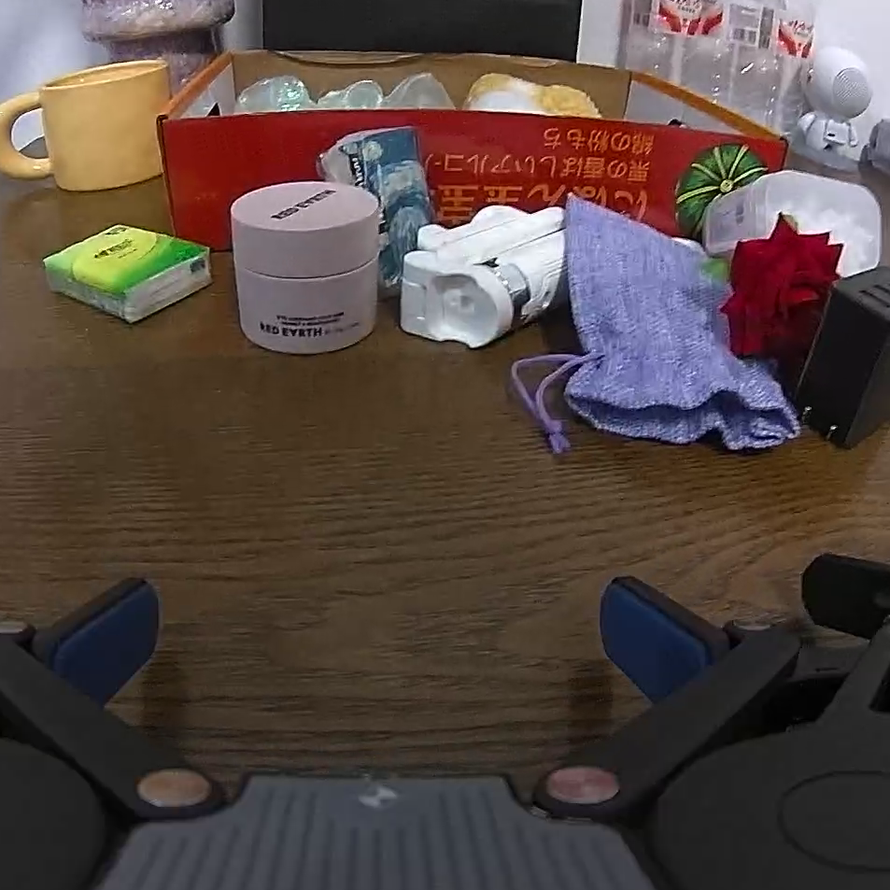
To bring the white gadget at [482, 272] to the green tissue pack at [126, 269], should the robot move it toward the left or the right side of the image?
a. right
b. left
Answer: b. left
Is the red cardboard box at [575, 187] sitting left or right of the green tissue pack at [126, 269] in the photo?
a. left
b. right
Answer: b. right
Quick one: in the image, is the purple drawstring pouch at [660, 333] right of the black charger at [866, 361] or left of it?
a. left
b. right
Answer: a. left
Against the black charger at [866, 361], is the yellow mug at [88, 125] positioned right or left in this shot?
a. left
b. right
Answer: a. left
If the robot picked up the white gadget at [482, 272] and carried it over to the yellow mug at [88, 125], would it move up or down in the image?
a. down
b. up
Answer: b. up
If the gripper picked up the yellow mug at [88, 125], would it bring it closer to the camera or farther from the camera to place it at the white gadget at [482, 272]?
a. farther
b. closer
Answer: b. closer
Vertically in the frame, which direction is the black charger at [866, 361] from the yellow mug at [88, 125]: down or up?
a. up
b. down
Answer: b. down
